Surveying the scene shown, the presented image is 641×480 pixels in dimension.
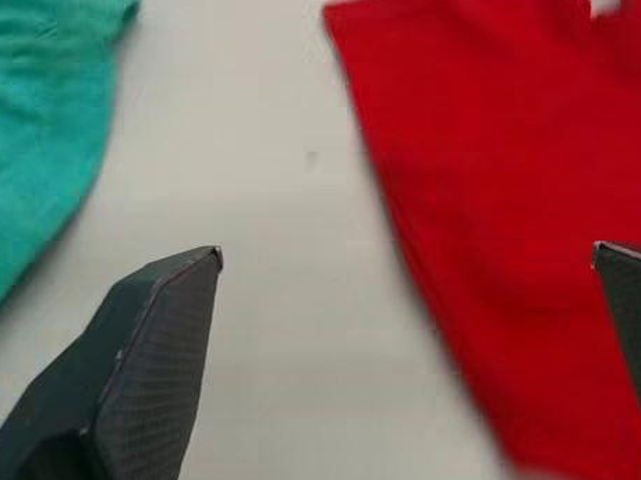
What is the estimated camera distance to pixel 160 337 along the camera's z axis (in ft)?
0.234

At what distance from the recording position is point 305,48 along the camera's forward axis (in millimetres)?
229

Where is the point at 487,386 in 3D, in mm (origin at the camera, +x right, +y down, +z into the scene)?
(48, 42, 157)

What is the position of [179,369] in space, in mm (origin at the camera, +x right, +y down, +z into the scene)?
(-19, 18, 76)

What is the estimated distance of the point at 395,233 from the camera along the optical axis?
18.8 centimetres

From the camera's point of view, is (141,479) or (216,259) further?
(216,259)

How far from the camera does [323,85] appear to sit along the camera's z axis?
0.719 feet

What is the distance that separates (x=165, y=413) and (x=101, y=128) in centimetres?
17.7

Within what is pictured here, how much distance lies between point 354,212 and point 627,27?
0.141 metres

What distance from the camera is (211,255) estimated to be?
0.318 ft

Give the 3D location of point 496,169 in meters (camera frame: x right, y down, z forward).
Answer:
(0.061, -0.025, 0.188)

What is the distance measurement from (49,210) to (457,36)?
170mm

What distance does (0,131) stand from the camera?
0.670 feet

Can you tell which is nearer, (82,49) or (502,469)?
(502,469)

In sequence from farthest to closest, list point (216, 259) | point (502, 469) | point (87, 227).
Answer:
1. point (87, 227)
2. point (502, 469)
3. point (216, 259)

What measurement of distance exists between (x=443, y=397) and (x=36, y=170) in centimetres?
16.1

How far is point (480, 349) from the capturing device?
0.529ft

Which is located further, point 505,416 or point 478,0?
point 478,0

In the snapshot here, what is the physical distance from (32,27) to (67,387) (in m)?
0.222

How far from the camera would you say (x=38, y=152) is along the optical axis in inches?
8.05

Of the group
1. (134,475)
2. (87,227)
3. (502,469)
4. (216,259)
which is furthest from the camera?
(87,227)

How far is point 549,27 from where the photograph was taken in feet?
0.723

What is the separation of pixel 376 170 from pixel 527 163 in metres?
0.053
